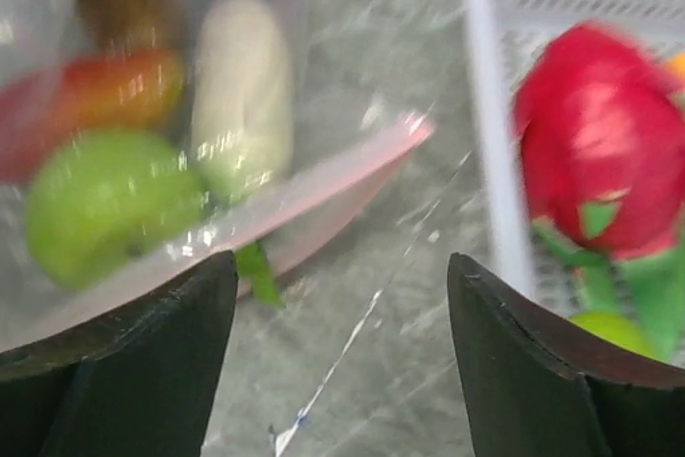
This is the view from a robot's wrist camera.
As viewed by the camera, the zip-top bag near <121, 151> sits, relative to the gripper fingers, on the left.
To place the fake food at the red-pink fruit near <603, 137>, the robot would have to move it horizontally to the right in the image.
